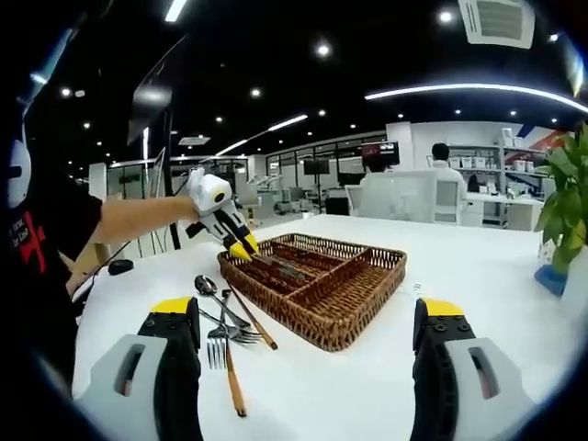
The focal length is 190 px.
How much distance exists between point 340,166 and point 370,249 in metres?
5.60

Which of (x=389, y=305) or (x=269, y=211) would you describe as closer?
(x=389, y=305)

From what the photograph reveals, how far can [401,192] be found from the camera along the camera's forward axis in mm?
956

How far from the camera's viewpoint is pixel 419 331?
7.5 centimetres

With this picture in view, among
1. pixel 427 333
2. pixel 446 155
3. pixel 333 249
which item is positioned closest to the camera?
pixel 427 333

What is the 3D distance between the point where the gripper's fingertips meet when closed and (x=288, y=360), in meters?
0.14

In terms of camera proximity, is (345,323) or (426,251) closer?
(345,323)

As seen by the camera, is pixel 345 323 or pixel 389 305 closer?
pixel 345 323

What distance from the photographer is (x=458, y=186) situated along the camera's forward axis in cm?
161.2

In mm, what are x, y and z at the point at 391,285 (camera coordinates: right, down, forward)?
(148, 122, 289)

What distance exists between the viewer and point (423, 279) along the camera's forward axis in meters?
0.34

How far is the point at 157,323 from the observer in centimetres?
6.2

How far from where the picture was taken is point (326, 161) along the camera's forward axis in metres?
4.27

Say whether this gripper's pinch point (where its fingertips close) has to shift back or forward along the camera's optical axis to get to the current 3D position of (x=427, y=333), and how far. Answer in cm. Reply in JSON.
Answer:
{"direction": "back", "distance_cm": 6.7}

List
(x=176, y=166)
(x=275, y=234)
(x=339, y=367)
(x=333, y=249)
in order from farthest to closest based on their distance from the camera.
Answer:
1. (x=176, y=166)
2. (x=275, y=234)
3. (x=333, y=249)
4. (x=339, y=367)

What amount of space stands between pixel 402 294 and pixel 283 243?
31.8 centimetres

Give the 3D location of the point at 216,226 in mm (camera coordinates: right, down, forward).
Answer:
(-171, 25, 351)

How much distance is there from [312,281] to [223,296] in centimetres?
18.0

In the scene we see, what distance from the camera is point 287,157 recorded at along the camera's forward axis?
593.9cm

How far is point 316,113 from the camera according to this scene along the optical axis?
14.659ft

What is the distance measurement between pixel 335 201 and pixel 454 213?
9.623 ft

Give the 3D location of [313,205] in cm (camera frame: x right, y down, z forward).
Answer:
(26.8, -23.2, 555.5)

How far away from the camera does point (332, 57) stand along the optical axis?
7.426ft

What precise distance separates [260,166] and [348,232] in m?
5.58

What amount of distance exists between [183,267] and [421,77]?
3891 mm

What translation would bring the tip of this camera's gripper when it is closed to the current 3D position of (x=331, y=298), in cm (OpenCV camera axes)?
(3.4, 8.9, 17.9)

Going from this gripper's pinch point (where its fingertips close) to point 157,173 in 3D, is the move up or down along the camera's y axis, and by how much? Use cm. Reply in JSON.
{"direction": "up", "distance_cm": 22.7}
